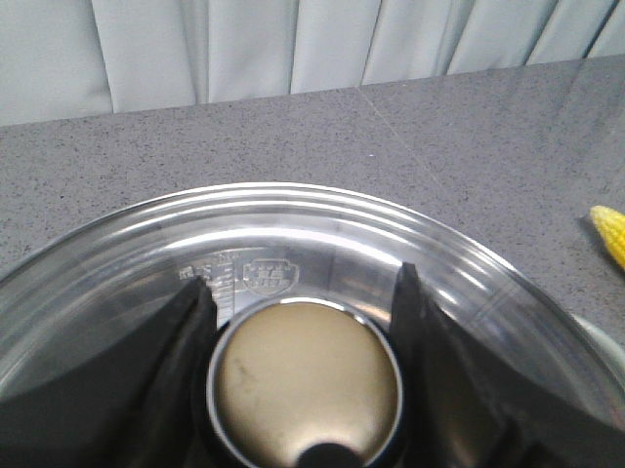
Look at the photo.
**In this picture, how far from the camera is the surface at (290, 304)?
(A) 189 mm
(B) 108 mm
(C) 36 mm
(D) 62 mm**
(B)

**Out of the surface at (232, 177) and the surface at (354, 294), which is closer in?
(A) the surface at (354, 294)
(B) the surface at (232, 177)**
(A)

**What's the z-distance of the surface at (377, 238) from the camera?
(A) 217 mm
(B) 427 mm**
(A)

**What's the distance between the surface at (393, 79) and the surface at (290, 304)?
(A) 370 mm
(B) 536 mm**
(B)

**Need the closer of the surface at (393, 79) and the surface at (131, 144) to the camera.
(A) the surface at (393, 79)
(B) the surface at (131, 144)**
(B)

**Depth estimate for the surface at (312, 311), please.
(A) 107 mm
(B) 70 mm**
(A)

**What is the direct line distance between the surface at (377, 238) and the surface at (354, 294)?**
29 mm

